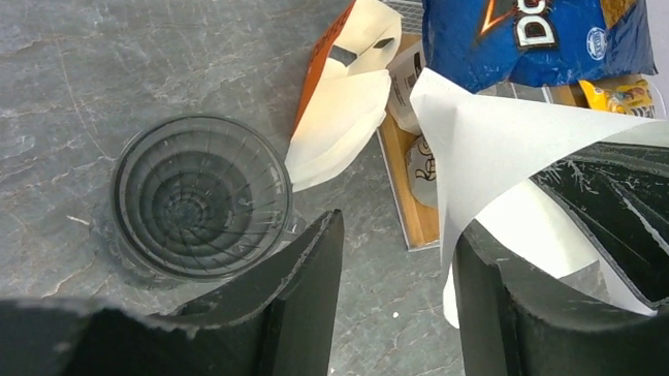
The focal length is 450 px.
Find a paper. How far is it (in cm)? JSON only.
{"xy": [494, 143], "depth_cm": 12.3}
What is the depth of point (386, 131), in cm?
57.8
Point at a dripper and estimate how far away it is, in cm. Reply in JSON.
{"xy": [202, 193], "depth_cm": 32.4}
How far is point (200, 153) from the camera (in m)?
0.302
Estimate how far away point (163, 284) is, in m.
0.395
